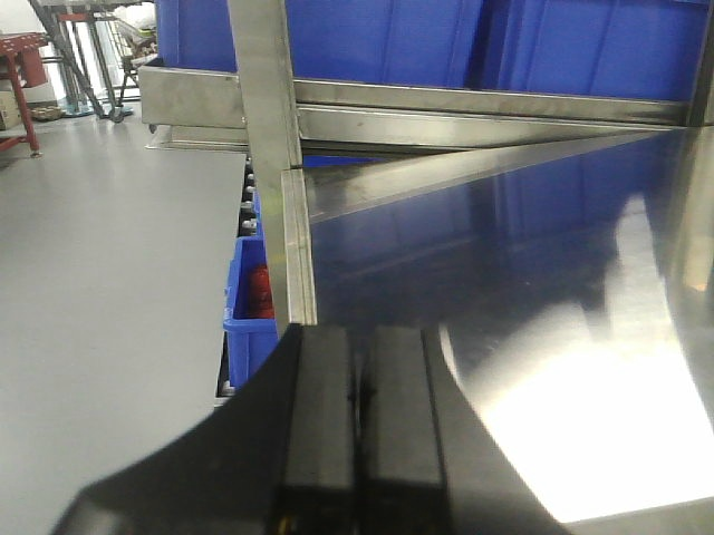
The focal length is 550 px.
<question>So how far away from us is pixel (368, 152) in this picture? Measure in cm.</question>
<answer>69 centimeters</answer>
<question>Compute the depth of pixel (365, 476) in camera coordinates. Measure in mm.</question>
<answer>73 millimeters</answer>
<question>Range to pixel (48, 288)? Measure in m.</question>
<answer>1.83 meters</answer>
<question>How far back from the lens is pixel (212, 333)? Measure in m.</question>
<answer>1.55 meters</answer>
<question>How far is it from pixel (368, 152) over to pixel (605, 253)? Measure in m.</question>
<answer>0.34 meters</answer>
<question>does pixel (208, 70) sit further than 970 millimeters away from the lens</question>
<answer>no</answer>
